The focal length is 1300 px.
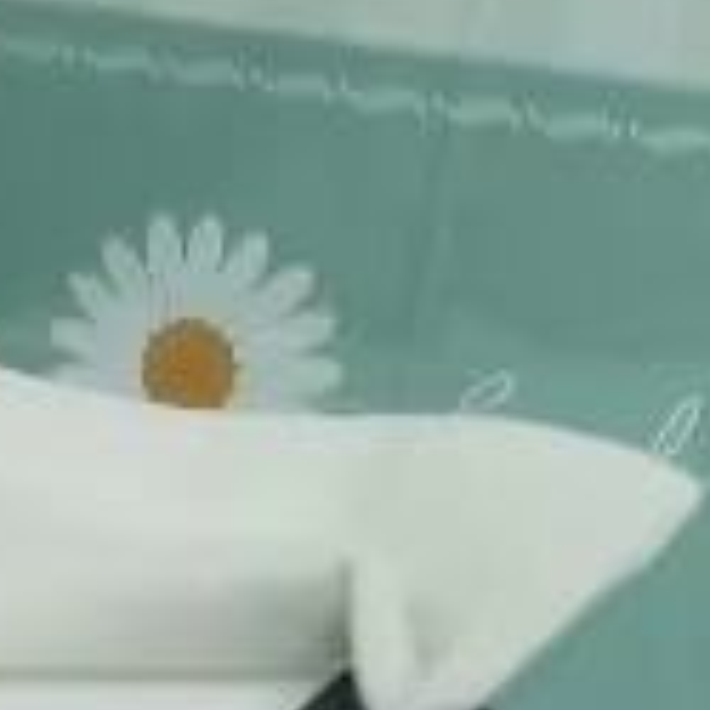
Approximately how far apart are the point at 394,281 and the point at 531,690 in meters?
0.153

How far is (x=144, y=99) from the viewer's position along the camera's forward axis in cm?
49.9

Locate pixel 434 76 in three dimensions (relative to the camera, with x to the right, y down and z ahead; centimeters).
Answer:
(2.9, -9.9, 47.3)

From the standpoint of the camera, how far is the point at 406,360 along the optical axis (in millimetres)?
469

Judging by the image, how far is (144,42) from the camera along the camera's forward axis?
0.500m

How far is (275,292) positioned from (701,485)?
6.60 inches

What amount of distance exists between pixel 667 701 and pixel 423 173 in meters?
0.204

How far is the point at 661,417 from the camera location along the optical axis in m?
0.444

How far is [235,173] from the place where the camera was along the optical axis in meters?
0.489

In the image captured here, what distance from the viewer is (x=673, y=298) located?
1.461 feet

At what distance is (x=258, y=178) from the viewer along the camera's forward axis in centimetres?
48.7

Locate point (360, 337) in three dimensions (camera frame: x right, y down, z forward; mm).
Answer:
(2, -6, 474)

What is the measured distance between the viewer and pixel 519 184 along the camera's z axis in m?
0.462

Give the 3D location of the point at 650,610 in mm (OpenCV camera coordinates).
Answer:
(101, 88, 441)

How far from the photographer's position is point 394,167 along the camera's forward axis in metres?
0.474

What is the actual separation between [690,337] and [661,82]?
8.8 centimetres

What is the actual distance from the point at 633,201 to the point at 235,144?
0.147 metres

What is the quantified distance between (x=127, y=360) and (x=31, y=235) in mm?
63
